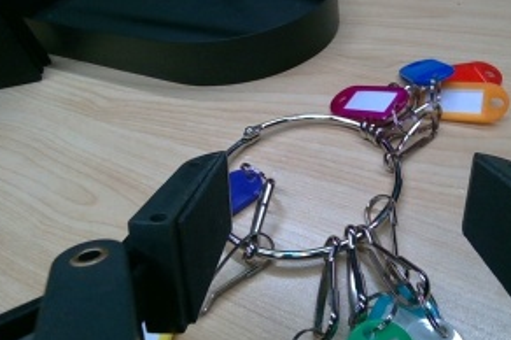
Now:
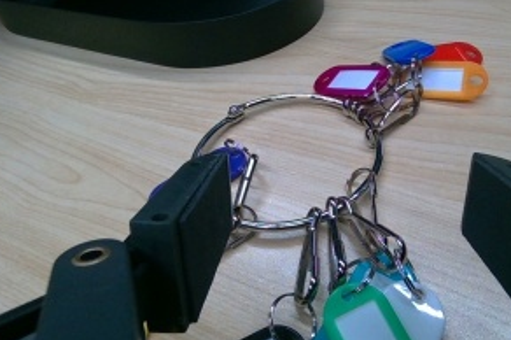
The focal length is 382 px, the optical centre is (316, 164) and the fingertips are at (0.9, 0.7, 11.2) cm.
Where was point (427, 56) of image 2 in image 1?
[447, 78]
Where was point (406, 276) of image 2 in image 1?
[429, 311]
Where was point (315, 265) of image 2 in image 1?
[335, 298]
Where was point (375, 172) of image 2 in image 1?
[394, 199]
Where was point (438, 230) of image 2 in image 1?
[461, 261]
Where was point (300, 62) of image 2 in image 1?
[316, 80]
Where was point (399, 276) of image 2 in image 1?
[422, 312]
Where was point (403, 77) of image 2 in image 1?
[421, 99]
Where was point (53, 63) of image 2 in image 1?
[69, 80]
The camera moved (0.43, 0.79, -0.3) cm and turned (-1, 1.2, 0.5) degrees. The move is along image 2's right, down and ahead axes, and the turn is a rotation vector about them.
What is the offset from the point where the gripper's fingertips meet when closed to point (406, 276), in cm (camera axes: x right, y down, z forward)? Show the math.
Same point in image 1: (429, 311)
Lens distortion: small
Without the rotation = (429, 311) rotated by (1, -1.2, -0.5) degrees = (421, 302)
Shift in y = 302 − 276 = 26 px
Pixels from centre = 302 − 164 = 138 px
Depth = (focal length × move down − pixels from centre × move ahead) ÷ shift = (382 × 0.79 − 138 × (-0.3)) ÷ 26 = (301.78 − (-41.4)) ÷ 26 = 343.18 ÷ 26 = 13.2 cm
Right of the camera = (x − centre x) × depth ÷ focal length = (406 − 316) × 13.2 ÷ 382 = 3.1 cm
Down from the camera = (y − centre y) × depth ÷ focal length = (276 − 164) × 13.2 ÷ 382 = 3.9 cm
From the fingertips = (right, down, depth) − fingertips = (3.1, 3.9, 13.2) − (0.9, 0.7, 11.2) = (2.2, 3.2, 2.0) cm
Between the fingers? no
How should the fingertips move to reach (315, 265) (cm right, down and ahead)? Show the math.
Same point in image 1: (335, 298)
Lens distortion: small
Without the rotation = (335, 298) rotated by (1, -1.2, -0.5) degrees = (328, 290)
Shift in y = 290 − 265 = 25 px
Pixels from centre = 290 − 164 = 126 px
Depth = (focal length × move down − pixels from centre × move ahead) ÷ shift = (382 × 0.79 − 126 × (-0.3)) ÷ 25 = (301.78 − (-37.8)) ÷ 25 = 339.58 ÷ 25 = 13.6 cm
Right of the camera = (x − centre x) × depth ÷ focal length = (315 − 316) × 13.6 ÷ 382 = 0.0 cm
Down from the camera = (y − centre y) × depth ÷ focal length = (265 − 164) × 13.6 ÷ 382 = 3.6 cm
From the fingertips = (right, down, depth) − fingertips = (0.0, 3.6, 13.6) − (0.9, 0.7, 11.2) = (-0.9, 2.9, 2.4) cm
Between the fingers? no
